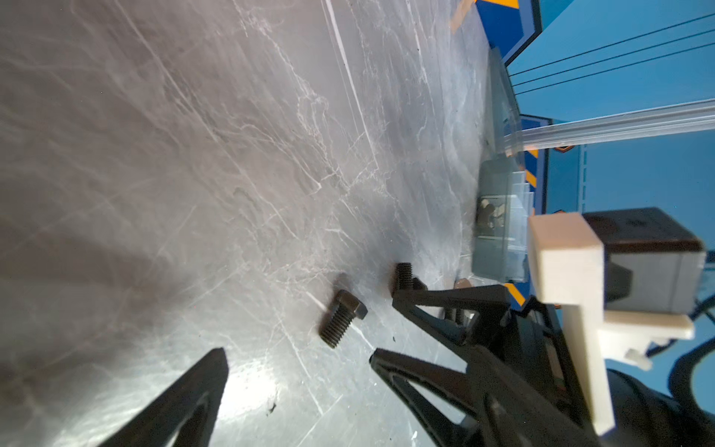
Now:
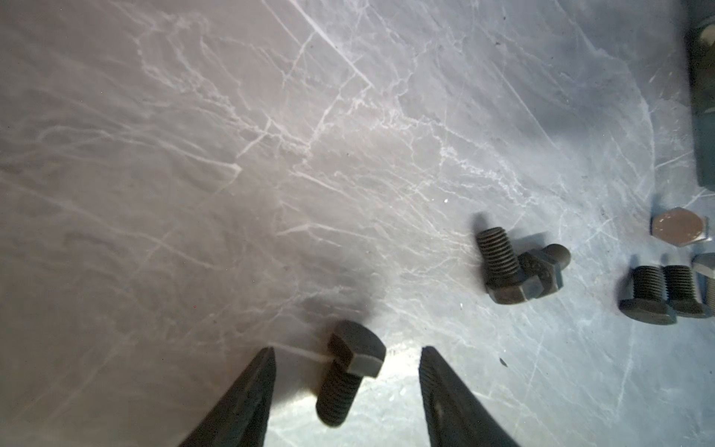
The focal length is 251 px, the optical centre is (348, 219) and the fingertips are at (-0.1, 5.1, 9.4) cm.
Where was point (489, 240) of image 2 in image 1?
[404, 268]
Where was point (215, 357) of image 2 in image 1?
[282, 292]
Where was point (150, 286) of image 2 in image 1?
[265, 236]
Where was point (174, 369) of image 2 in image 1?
[260, 293]
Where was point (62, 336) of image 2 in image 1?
[214, 251]
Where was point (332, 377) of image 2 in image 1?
[338, 317]
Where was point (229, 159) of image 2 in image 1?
[318, 179]
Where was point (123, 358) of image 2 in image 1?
[239, 277]
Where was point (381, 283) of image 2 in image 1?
[359, 275]
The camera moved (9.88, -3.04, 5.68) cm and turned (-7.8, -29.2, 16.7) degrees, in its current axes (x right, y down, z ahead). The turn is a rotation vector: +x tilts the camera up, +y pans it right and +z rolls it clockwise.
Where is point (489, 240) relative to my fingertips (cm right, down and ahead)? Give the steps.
In image 1: (404, 268)
Lens distortion: small
With the camera's turn undone = (404, 268) rotated by (7.8, 29.2, -16.7) degrees = (580, 197)
Shift in x = 580 - 489 = 91 px
Pixels from centre = 580 - 348 = 232 px
Depth = (focal length * move right - pixels from centre * move ahead) / shift = (251 * 9.88 - 232 * 5.68) / 91 = (2479.88 - 1317.76) / 91 = 1162.12 / 91 = 12.8 cm
Right of the camera = (x - centre x) * depth / focal length = (489 - 348) * 12.8 / 251 = 7.2 cm
Down from the camera = (y - centre y) * depth / focal length = (240 - 219) * 12.8 / 251 = 1.1 cm
From the fingertips = (right, down, depth) - fingertips = (7.2, 1.1, 12.8) - (-0.1, 5.1, 9.4) = (7.3, -4.0, 3.4) cm
Would closing now pinch that exact spot? no
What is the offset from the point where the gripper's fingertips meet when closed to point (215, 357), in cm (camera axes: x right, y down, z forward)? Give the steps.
In image 1: (282, 292)
Lens distortion: small
With the camera's turn undone = (282, 292) rotated by (7.8, 29.2, -16.7) degrees = (430, 254)
Shift in x = 430 - 215 = 215 px
Pixels from centre = 430 - 348 = 82 px
Depth = (focal length * move right - pixels from centre * move ahead) / shift = (251 * 9.88 - 82 * 5.68) / 215 = (2479.88 - 465.76) / 215 = 2014.12 / 215 = 9.4 cm
Right of the camera ~ -4.9 cm
Down from the camera ~ 4.8 cm
From the fingertips = (right, down, depth) - fingertips = (-4.9, 4.8, 9.4) - (-0.1, 5.1, 9.4) = (-4.8, -0.3, 0.0) cm
Would closing now pinch that exact spot? maybe
